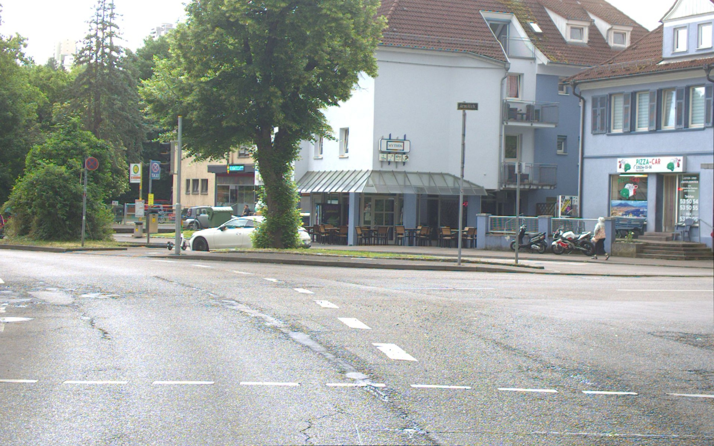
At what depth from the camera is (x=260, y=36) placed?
126 feet

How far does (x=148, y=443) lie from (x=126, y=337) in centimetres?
622

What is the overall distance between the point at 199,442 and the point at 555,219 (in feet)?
142

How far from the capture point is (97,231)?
4460 cm

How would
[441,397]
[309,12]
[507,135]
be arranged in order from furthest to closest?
[507,135]
[309,12]
[441,397]

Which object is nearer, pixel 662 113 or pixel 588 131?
pixel 662 113

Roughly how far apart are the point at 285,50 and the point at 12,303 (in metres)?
20.1

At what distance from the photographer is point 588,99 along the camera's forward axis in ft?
202

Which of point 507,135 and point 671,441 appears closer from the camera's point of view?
point 671,441

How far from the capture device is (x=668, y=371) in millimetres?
12288

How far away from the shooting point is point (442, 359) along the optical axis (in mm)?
12570

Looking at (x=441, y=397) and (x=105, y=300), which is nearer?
(x=441, y=397)

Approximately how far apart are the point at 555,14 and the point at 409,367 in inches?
2098

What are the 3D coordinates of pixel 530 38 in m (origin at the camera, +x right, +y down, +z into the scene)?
(8.54, -8.66, 61.82)

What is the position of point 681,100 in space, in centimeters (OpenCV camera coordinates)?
(1289, -461, 5020)

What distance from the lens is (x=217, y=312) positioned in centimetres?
1726

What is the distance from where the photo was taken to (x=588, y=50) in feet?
202

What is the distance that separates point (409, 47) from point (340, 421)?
159 feet

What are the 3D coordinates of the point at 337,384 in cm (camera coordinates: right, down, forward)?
(-15, 137, 1060)

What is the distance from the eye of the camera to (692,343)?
1546 cm

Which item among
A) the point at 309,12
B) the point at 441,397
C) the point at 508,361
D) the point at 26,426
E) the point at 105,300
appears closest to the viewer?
the point at 26,426

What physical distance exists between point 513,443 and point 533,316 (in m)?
10.2

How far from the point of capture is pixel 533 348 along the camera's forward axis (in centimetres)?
1404
